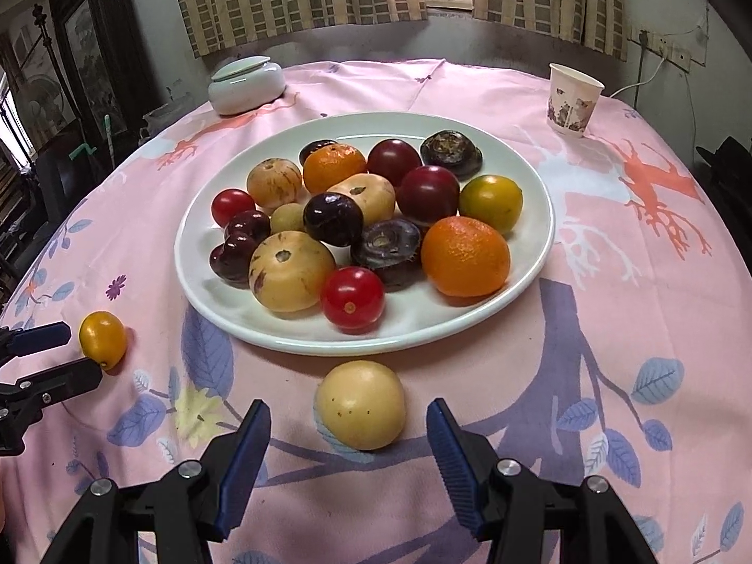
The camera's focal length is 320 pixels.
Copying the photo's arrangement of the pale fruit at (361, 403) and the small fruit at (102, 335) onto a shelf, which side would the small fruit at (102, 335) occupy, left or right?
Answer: left
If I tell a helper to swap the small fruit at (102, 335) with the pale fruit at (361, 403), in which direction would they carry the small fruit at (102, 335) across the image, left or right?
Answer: right
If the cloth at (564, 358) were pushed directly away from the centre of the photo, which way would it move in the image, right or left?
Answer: right
